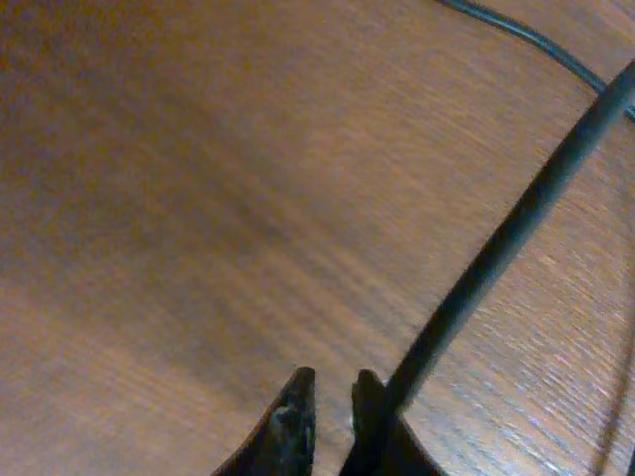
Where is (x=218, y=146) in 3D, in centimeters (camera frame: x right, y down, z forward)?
(-2.9, -2.8, 13.1)

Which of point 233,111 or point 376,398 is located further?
point 233,111

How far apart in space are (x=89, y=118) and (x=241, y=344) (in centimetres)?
8.0

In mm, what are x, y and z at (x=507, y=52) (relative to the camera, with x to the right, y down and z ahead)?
(63, -61, 138)

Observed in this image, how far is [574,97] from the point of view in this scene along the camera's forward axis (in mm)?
140

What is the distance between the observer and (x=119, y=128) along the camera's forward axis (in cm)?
12.9

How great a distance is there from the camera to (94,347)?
128mm

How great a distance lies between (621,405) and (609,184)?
7.6cm

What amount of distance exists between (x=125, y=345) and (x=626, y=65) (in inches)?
7.39

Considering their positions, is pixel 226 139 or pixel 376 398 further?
pixel 226 139

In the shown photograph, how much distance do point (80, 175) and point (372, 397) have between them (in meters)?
0.105

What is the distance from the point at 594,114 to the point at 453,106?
0.050m

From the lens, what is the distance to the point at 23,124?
0.127 m

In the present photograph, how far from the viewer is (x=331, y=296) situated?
0.133 m

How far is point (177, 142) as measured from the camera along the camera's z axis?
5.12 inches

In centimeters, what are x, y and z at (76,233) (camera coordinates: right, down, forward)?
(-7.0, -0.1, 12.8)

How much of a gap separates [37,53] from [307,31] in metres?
0.078

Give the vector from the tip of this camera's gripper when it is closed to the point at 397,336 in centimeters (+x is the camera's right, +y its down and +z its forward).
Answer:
(2.0, -0.3, 4.0)

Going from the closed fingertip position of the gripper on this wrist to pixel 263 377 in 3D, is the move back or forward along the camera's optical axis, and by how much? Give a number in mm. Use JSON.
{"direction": "forward", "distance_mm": 37}

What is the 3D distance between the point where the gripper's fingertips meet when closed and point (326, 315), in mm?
39

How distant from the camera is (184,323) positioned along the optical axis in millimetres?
130

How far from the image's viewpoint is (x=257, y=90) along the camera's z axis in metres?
0.132

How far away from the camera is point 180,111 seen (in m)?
0.130

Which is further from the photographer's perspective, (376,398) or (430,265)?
(430,265)

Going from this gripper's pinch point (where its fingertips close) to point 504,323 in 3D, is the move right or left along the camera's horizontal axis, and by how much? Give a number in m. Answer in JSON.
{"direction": "right", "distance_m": 0.056}
